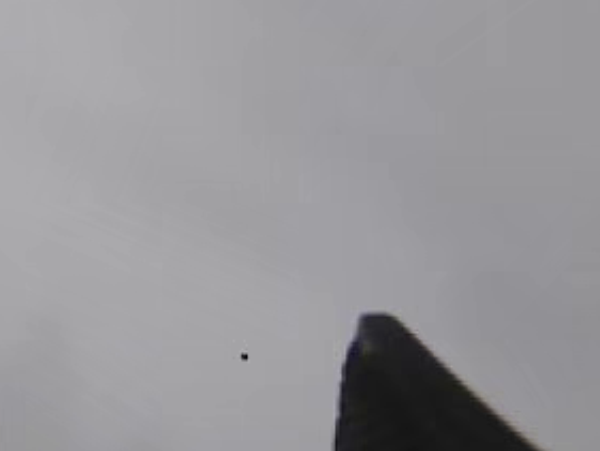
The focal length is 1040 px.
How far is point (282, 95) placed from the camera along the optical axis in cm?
33.3

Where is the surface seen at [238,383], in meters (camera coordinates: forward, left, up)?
(0.347, 0.020, -0.051)

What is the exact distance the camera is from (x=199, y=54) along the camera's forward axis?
0.330 metres

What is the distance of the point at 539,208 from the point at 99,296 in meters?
0.143

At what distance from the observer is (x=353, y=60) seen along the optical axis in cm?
33.3

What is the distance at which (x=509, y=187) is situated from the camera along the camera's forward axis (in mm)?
342

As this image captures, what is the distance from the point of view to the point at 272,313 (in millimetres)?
344

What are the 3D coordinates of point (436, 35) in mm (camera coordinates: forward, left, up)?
(333, -43, 60)

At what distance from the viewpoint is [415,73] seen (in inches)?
13.18

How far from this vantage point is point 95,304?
0.340 metres

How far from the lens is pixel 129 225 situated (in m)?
0.337

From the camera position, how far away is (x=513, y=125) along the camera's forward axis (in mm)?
339

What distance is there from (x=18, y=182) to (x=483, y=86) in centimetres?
15.1

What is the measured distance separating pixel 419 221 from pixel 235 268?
60 mm

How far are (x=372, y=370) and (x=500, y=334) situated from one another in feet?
0.821

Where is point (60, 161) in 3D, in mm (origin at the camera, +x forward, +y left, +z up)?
(332, 77, 20)
